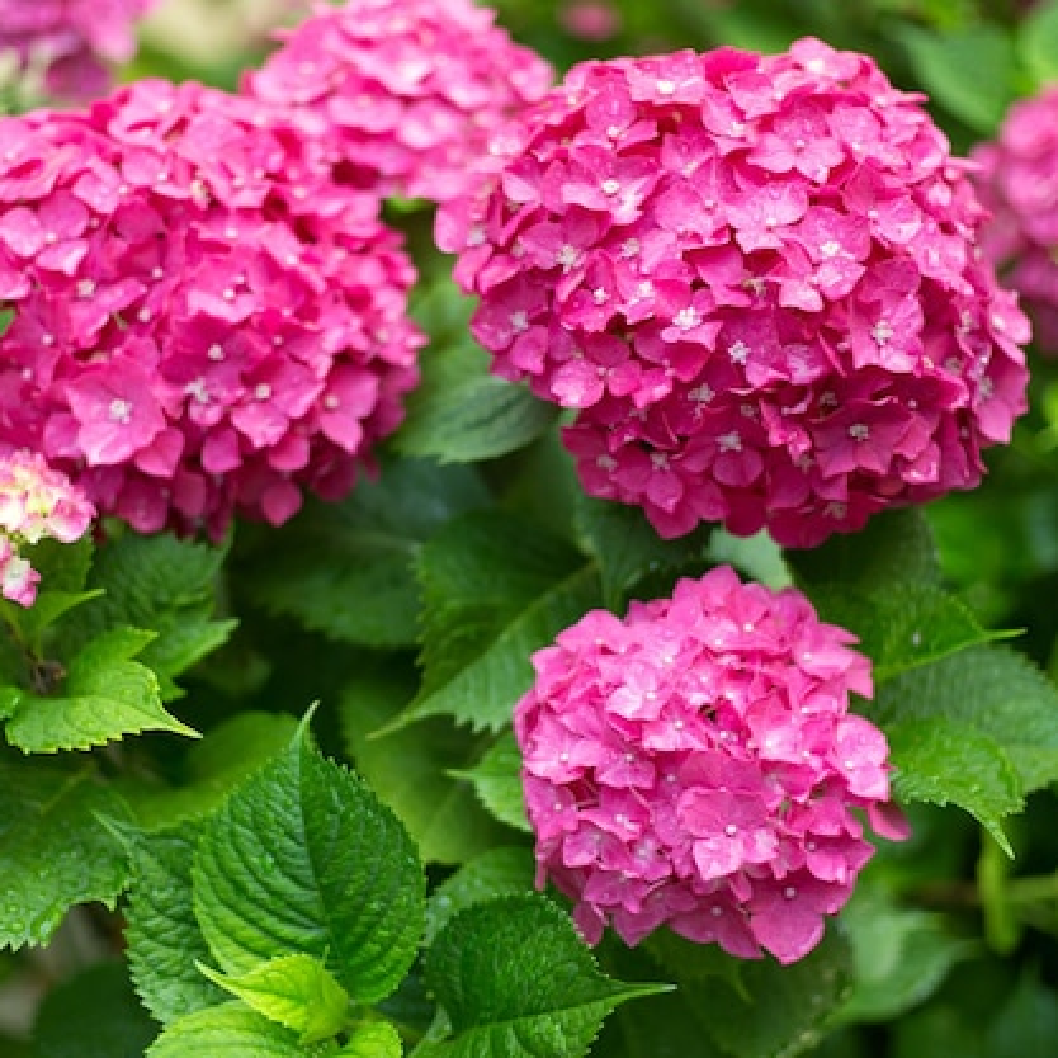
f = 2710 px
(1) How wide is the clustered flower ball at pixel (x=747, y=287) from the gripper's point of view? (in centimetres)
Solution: 17.5
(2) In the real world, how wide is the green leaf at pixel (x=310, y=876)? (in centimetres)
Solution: 7.1
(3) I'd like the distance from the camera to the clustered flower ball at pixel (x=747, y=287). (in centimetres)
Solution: 80.1
